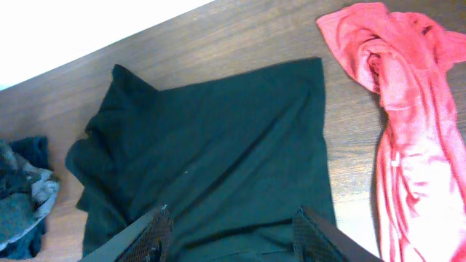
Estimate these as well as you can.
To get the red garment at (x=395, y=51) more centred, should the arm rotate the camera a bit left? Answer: no
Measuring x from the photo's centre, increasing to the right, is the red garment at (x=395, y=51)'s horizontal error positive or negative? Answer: positive
